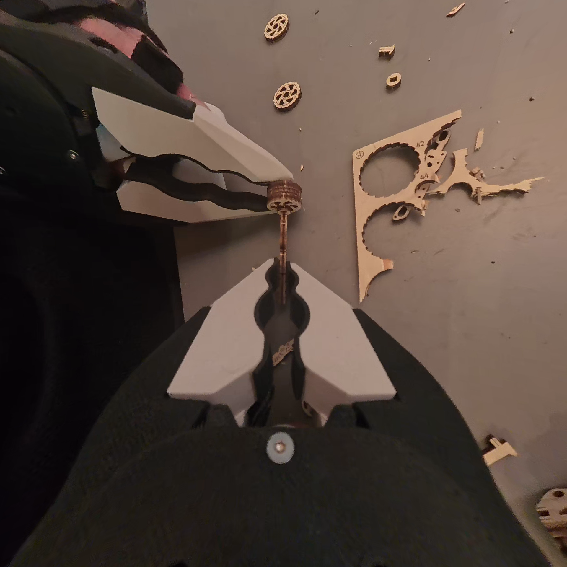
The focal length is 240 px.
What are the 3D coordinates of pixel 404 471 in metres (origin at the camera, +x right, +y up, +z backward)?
(0.024, -0.037, -0.046)

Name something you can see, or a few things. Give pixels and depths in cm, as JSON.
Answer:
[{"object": "rod", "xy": [283, 242], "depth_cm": 14.3}, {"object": "grey table", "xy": [429, 337], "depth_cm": 11.9}, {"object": "cut-out wooden sheet", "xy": [370, 205], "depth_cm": 13.8}]

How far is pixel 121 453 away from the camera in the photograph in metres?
0.052

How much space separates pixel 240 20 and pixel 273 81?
92mm

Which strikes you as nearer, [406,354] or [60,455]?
[406,354]

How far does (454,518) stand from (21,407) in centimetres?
20.2

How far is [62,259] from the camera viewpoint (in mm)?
163

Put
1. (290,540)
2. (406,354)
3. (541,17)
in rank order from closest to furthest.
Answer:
1. (290,540)
2. (406,354)
3. (541,17)

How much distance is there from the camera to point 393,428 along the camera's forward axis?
0.057 meters

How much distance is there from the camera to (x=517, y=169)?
0.116 meters

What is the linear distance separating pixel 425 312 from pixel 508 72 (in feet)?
0.439

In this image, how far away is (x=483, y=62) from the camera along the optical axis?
0.131 meters

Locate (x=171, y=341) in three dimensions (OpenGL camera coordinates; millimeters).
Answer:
(-37, -19, -79)

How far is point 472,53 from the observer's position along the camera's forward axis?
0.134 metres

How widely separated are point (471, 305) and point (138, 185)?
0.616 ft

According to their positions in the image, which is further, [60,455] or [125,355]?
[125,355]

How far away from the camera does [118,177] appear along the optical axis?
142 mm

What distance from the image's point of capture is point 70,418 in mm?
148
